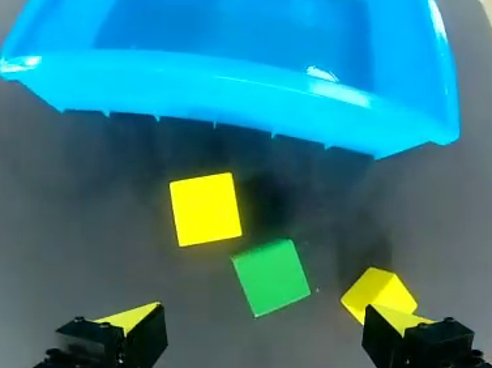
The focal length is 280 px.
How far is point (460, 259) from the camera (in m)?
0.18
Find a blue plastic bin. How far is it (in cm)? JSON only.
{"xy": [287, 21], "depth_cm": 16.2}
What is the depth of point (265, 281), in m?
0.12
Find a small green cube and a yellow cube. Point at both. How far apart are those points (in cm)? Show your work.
Small green cube: pixel (270, 273), depth ≈ 12.6 cm
Yellow cube: pixel (204, 201), depth ≈ 12.2 cm
Gap in the image plane ≈ 4.5 cm
Depth gap = 12.6 - 12.2 = 0.4 cm
Distance = sqrt(gap in the image plane^2 + depth gap^2) = sqrt(4.5^2 + 0.4^2) = 4.5 cm
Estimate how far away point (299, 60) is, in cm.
16.2
